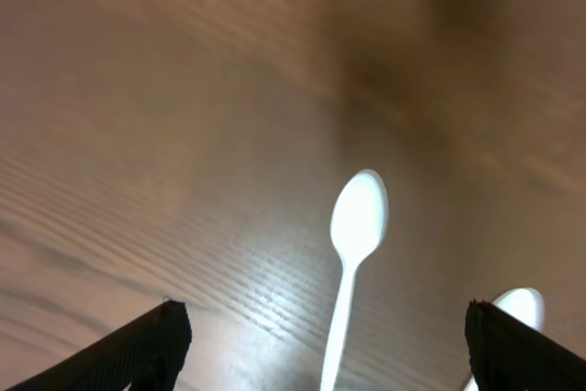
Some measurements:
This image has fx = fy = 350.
### Where does the spoon handle sit laterally compared with the fingertips in cm?
right by 1.3 cm

### Along the approach axis, how far is the white spoon near x=360, y=211 ahead of the jaws in cm?
approximately 15.2 cm

### What is the projected distance from the fingertips to the spoon handle along the approach direction in cm?
approximately 12.5 cm

### Which way must you shift to be aligned with the white spoon near x=360, y=211: left or right?
right

